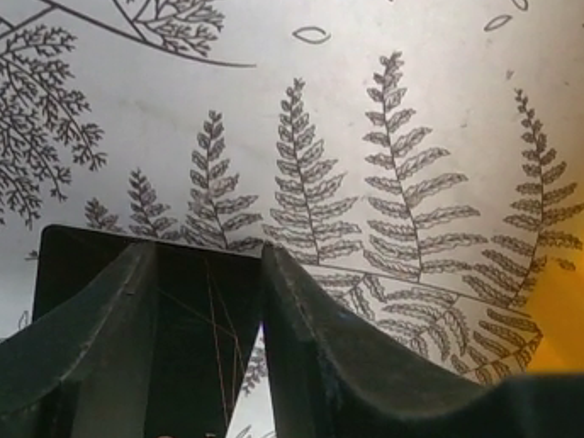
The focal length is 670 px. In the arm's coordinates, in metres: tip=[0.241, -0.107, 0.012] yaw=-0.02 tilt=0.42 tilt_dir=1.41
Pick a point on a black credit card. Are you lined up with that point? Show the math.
Black credit card: at (187, 353)
Where the gripper would land: (205, 254)
Offset right in the picture ≈ -0.004 m
Offset up in the picture ≈ -0.029 m
Picture right, in the arm's axes = (cos(yaw), sin(yaw)) = (cos(-0.02), sin(-0.02)) = (1.000, -0.020)
Picture up, in the arm's axes = (-sin(yaw), cos(yaw)) = (0.020, 1.000)
Move = offset right × picture right + offset up × picture up = -0.004 × (1.000, -0.020) + (-0.029) × (0.020, 1.000) = (-0.005, -0.029) m
Target = tip + move = (0.241, -0.107) + (-0.005, -0.029) = (0.236, -0.136) m
Distance to move = √((-0.005)² + (-0.029)²) = 0.029 m
Lined up (within 0.02 m)? 0.029 ≥ 0.02, so no
